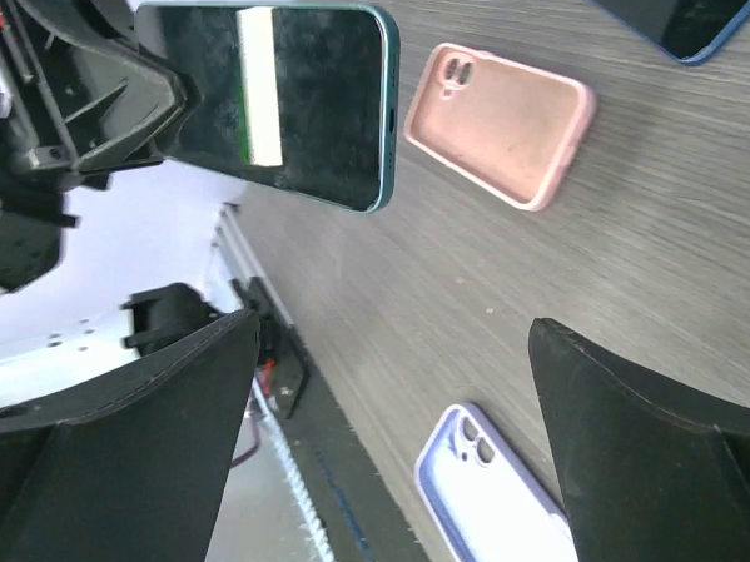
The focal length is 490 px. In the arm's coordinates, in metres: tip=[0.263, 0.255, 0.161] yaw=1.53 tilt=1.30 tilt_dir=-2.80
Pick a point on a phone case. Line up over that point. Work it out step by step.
Phone case: pixel (503, 122)
Spot straight below the gripper: (638, 347)
Offset right in the image ≈ -0.068 m
Offset up in the image ≈ 0.146 m
Image right, in the arm's axes = (cos(yaw), sin(yaw)) = (cos(1.53), sin(1.53)) = (0.041, 0.999)
Image up, in the arm's axes = (-sin(yaw), cos(yaw)) = (-0.999, 0.041)
Move = offset right * image right + offset up * image up = -0.068 * (0.041, 0.999) + 0.146 * (-0.999, 0.041) = (-0.149, -0.062) m
Goal = tip + move = (0.263, 0.255) + (-0.149, -0.062) = (0.114, 0.193) m
Distance to move = sqrt((-0.149)^2 + (-0.062)^2) = 0.161 m
Lined up already (within 0.02 m)? 0.161 >= 0.02, so no
